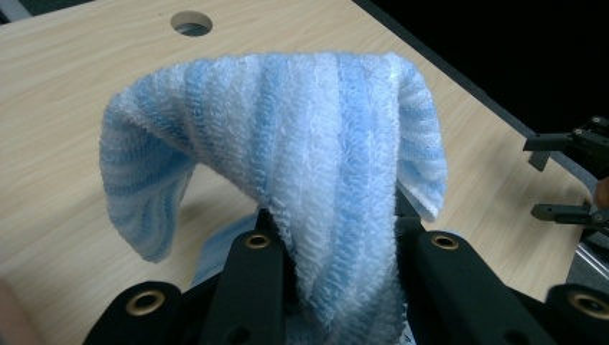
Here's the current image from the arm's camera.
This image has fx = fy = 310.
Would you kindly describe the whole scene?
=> In the foreground, a black gripper holds a fluffy blue and white striped cloth that droops down on both sides. Below it is a light wood-grain table with a round hole near the top of the view. Another pair of black gripper jaws is visible at the right edge, and the area beyond the table is dark.
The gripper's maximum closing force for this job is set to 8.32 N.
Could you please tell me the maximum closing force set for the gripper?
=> 8.32 N
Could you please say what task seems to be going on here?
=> Handling a cloth, perhaps folding it
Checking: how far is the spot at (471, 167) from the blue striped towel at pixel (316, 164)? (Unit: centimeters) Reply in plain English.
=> The direct distance between the spot at (471, 167) and the blue striped towel at pixel (316, 164) works out to 36.7 cm.
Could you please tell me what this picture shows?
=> A black gripper is holding a fluffy blue and white striped cloth above a light wood-grain table.
